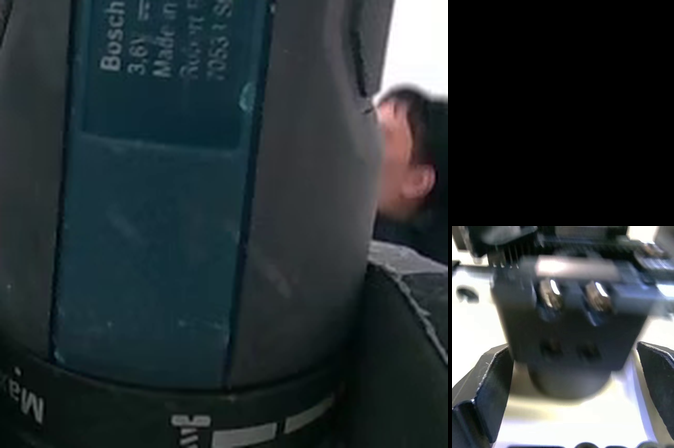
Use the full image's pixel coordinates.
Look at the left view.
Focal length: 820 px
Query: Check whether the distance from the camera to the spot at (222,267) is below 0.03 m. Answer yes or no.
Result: No
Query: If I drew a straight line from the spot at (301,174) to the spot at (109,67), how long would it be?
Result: 0.018 m
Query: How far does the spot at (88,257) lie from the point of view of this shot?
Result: 0.068 m
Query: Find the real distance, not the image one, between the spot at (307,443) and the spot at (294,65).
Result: 0.037 m
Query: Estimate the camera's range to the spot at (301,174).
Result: 0.068 m
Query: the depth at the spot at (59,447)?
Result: 0.075 m
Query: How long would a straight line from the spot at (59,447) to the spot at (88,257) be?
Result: 0.019 m
